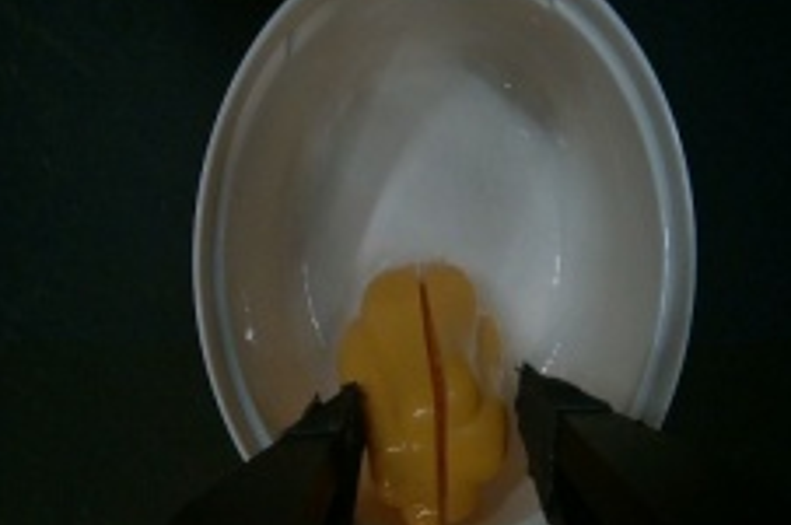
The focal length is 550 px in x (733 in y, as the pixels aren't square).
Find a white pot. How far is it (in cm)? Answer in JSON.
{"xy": [467, 99], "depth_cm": 18.0}
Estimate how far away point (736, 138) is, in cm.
17.8
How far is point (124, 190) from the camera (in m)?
0.191
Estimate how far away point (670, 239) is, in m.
0.131
